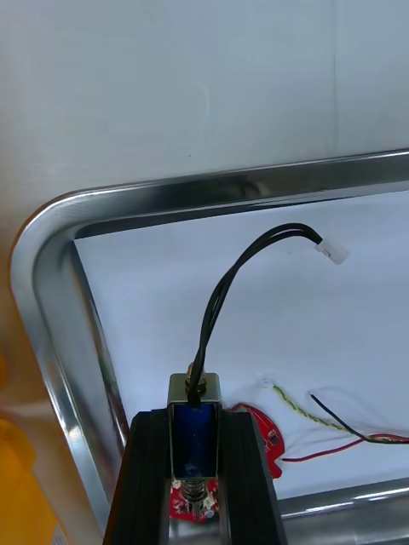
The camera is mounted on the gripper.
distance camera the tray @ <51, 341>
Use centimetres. 14.3
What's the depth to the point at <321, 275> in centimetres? 17.4
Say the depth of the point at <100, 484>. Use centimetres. 18.0
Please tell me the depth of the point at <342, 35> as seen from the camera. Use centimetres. 13.7
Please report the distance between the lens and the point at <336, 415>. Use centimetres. 21.1
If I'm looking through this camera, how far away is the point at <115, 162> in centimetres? 14.8
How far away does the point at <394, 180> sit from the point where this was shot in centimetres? 13.3
